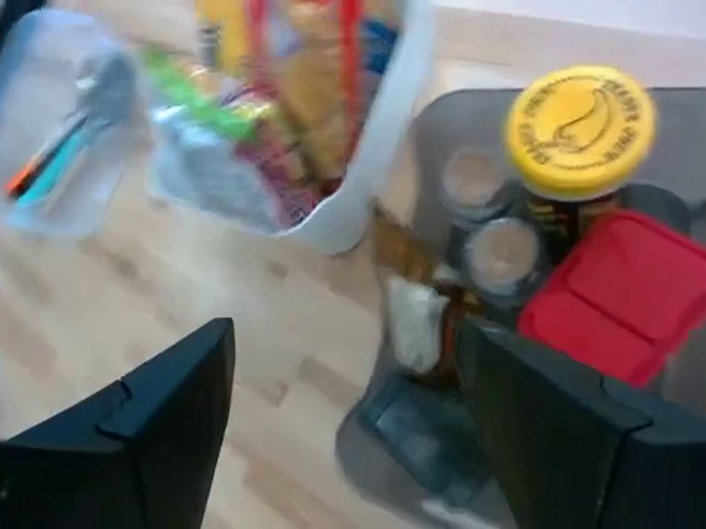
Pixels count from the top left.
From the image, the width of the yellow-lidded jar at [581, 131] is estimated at 5.1cm.
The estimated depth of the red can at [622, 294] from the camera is 17.8cm.
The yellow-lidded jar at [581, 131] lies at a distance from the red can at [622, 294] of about 6.3cm.
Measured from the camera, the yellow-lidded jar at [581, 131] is 17.1cm away.
